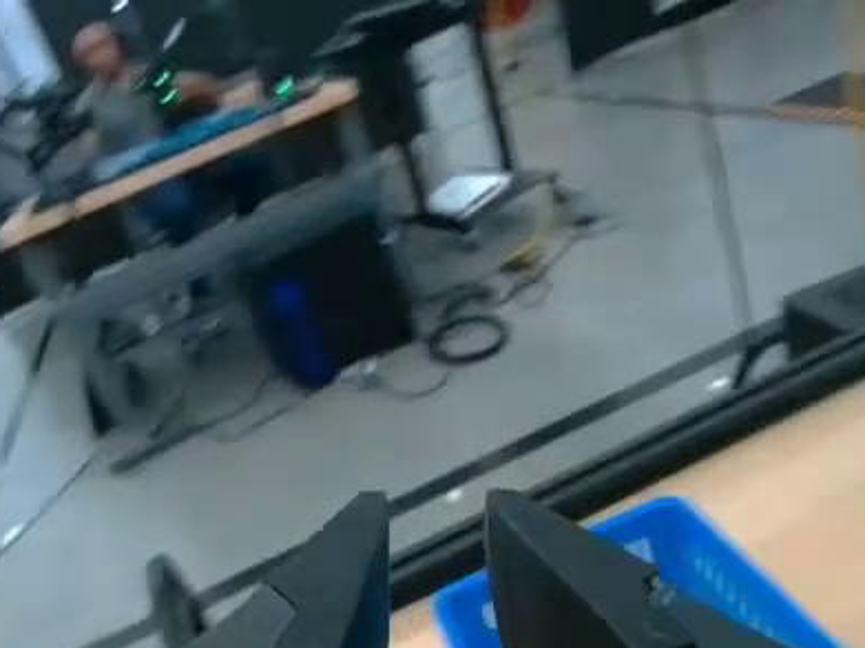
Would the blue basket located at <660, 529> need to be moved right to sit directly in line with the unmoving gripper?

no

Will moving the gripper forward by 10 cm overshoot the blue basket located at <660, 529> at the fingertips?

no

